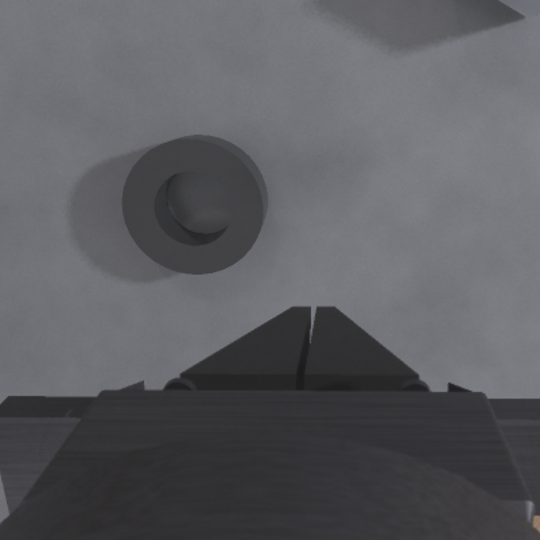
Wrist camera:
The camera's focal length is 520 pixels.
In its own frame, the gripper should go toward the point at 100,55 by 0.094 metres to the left and 0.061 metres up.
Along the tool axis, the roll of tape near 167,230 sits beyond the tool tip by 0.096 metres.
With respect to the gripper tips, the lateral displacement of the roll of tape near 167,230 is 0.067 metres to the left.
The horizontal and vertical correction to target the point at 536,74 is 0.093 metres to the right and 0.053 metres up.
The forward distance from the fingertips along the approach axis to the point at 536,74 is 0.120 metres.
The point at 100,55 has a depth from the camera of 0.216 metres.
